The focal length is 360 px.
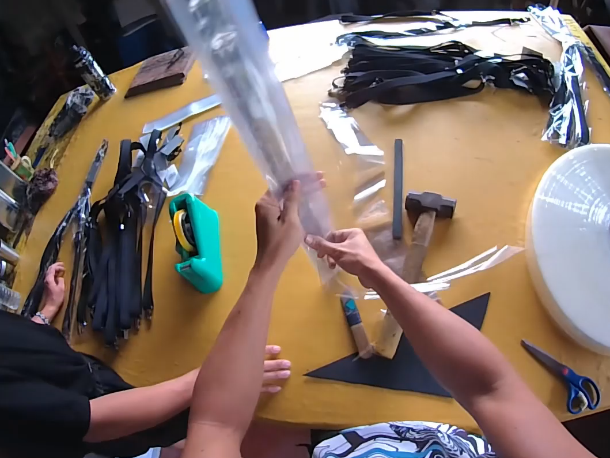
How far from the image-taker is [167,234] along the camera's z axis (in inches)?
34.11

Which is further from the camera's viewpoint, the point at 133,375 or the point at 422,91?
the point at 422,91

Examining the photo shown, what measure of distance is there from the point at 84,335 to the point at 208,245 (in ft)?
1.492

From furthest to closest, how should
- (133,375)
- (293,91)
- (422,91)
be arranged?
(293,91) → (422,91) → (133,375)

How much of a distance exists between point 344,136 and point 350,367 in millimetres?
519

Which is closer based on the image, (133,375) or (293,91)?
(133,375)

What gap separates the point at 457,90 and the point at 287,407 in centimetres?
86.0

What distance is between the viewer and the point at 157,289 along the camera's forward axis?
79.3 centimetres

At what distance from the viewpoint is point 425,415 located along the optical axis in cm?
51.8

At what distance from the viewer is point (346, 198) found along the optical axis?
0.761 metres

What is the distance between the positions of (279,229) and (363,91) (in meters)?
0.601

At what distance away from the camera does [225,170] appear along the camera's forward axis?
1.077 meters

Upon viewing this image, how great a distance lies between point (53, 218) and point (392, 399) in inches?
46.30

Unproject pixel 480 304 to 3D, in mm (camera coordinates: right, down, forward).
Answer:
(323, 145, 593)

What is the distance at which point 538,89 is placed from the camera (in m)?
0.775

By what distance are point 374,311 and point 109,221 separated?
774mm

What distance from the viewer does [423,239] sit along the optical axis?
64.9cm

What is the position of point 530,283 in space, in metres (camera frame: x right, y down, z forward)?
(0.424, 0.111, 0.572)

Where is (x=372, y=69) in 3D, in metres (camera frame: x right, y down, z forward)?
(0.186, -0.444, 0.907)

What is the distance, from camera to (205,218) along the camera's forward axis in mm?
774

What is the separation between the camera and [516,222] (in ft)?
2.110

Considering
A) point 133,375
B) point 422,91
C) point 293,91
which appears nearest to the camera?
point 133,375
